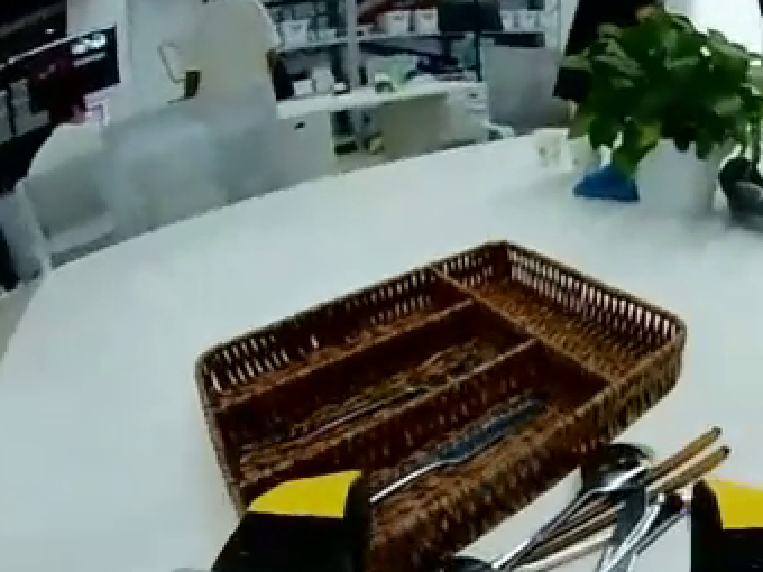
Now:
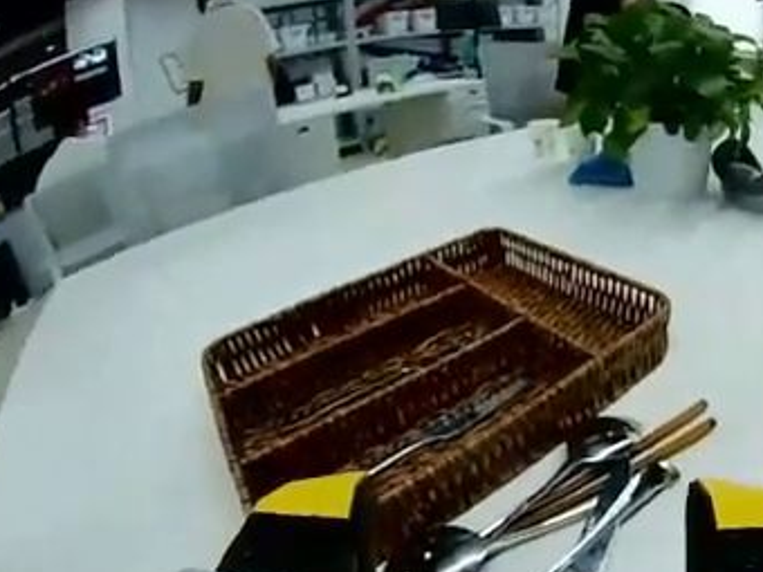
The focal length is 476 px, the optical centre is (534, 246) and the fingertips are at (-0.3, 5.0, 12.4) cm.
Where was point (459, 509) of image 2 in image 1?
[470, 537]
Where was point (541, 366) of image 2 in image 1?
[552, 388]
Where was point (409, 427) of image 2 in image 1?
[416, 449]
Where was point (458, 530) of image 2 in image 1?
[470, 560]
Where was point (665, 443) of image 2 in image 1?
[679, 471]
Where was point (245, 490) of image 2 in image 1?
[242, 507]
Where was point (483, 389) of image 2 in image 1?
[493, 411]
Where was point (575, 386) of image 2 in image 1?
[592, 414]
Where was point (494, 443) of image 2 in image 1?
[510, 472]
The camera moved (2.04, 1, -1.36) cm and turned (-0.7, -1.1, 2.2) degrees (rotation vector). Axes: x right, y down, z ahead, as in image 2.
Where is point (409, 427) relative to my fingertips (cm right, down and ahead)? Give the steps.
Same point in image 1: (416, 449)
Lens distortion: significant, but it mostly cancels in the depth
Corrected for the turn = (416, 449) rotated by (0.7, 1.1, -2.2) degrees = (434, 445)
Disparity in x = 434 − 409 = 25 px
Pixels from centre = 434 − 534 = -100 px
Depth = (focal length × move right − pixels from centre × move ahead) ÷ disparity = (476 × 2.04 − (-100) × (-1.36)) ÷ 25 = (971.04 − 136) ÷ 25 = 835.04 ÷ 25 = 33.4 cm
Right of the camera ≈ -9.5 cm
Down from the camera ≈ 13.7 cm
Offset = (right, down, depth) − fingertips = (-9.5, 13.7, 33.4) − (-0.3, 5.0, 12.4) = (-9.2, 8.7, 21.0) cm
Would the fingertips close on that exact spot? no
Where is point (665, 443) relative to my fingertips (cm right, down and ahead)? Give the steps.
Same point in image 1: (679, 471)
Lens distortion: too large to triangulate
Estimated depth ≈ 30.8 cm
Right of the camera ≈ 9.3 cm
Down from the camera ≈ 13.9 cm
Offset = (right, down, depth) − fingertips = (9.3, 13.9, 30.8) − (-0.3, 5.0, 12.4) = (9.6, 8.9, 18.4) cm
Would the fingertips close on that exact spot? no
